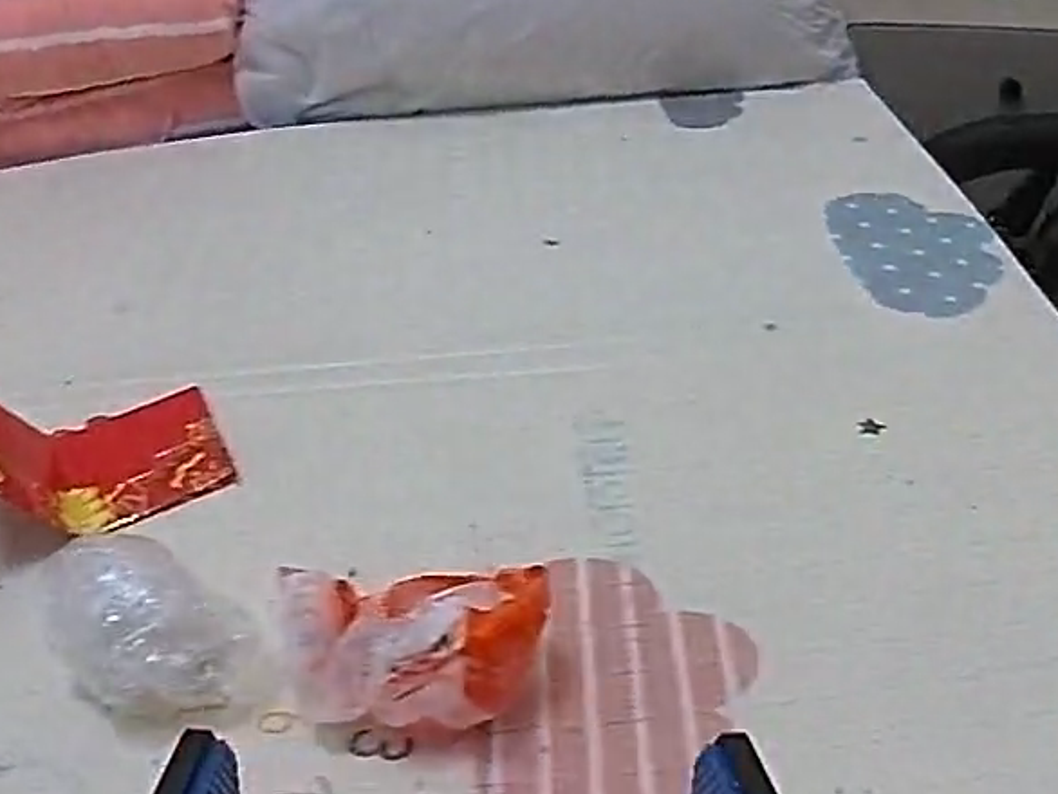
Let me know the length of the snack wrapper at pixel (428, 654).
Roughly 8.9 centimetres
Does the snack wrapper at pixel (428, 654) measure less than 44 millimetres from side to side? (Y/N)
N
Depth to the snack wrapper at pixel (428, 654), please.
Roughly 36.7 centimetres
